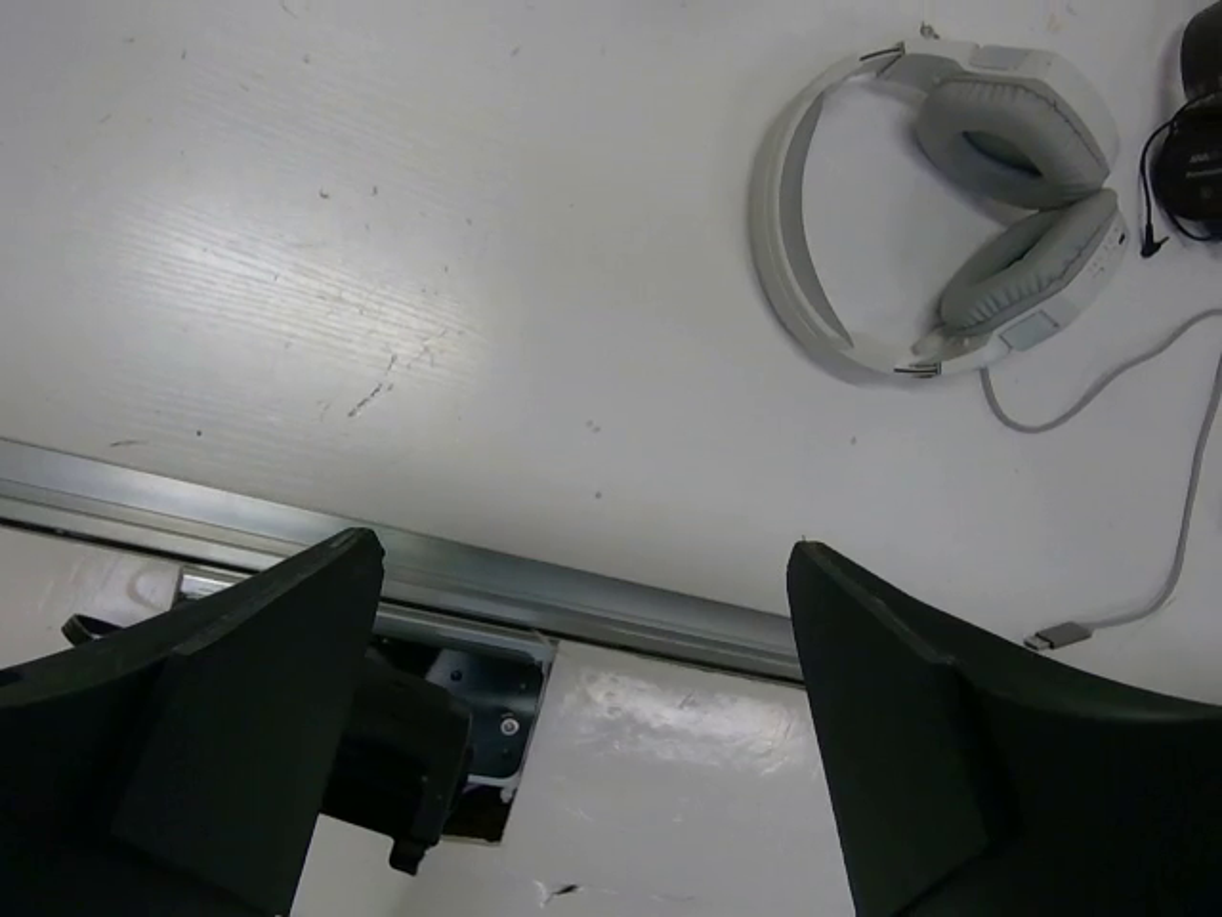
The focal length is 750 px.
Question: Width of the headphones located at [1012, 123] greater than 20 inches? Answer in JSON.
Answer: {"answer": false}

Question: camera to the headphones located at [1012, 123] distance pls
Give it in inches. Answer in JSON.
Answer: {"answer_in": 16.1}

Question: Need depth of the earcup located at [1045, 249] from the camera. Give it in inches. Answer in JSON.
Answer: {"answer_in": 16.7}

